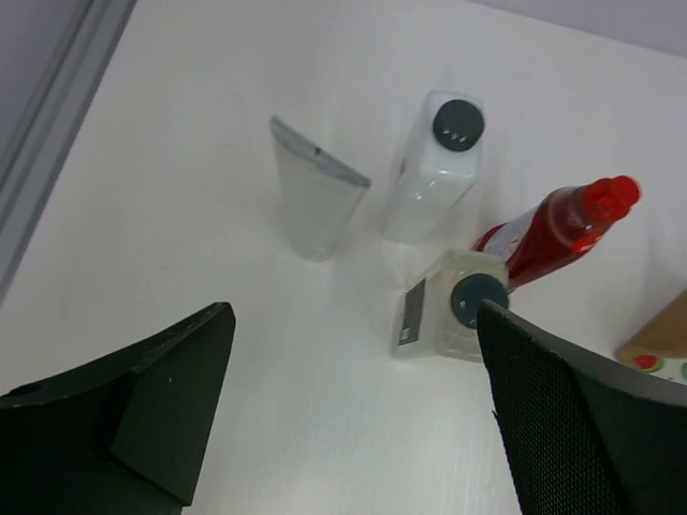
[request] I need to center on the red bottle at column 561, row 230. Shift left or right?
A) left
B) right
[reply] B
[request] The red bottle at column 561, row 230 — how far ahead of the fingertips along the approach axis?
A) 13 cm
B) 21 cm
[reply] A
